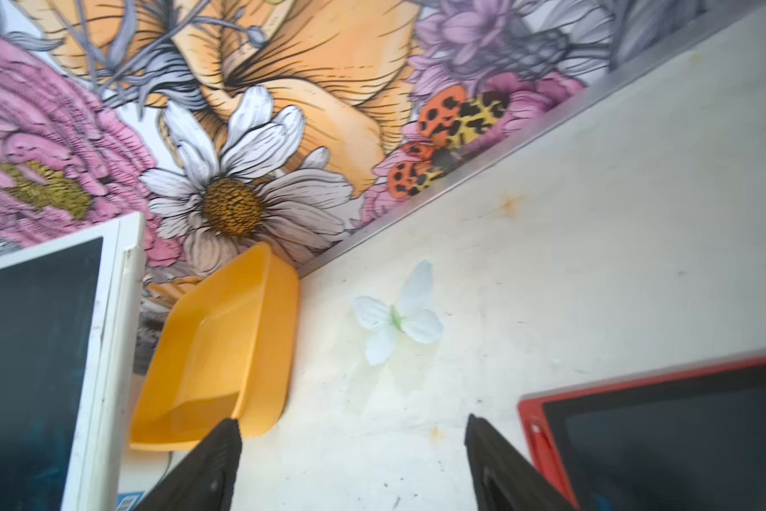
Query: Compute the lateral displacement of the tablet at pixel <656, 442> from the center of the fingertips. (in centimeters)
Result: Around 16.4 centimeters right.
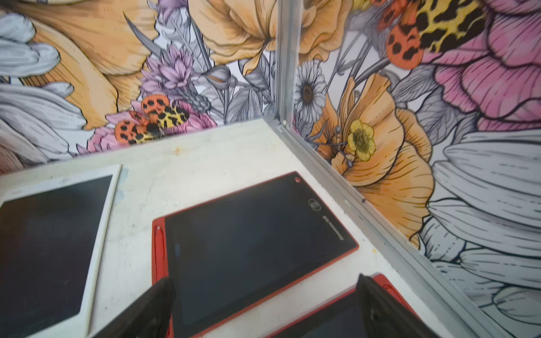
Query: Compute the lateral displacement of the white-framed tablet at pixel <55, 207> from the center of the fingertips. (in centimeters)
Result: Around 30.0 centimeters left.
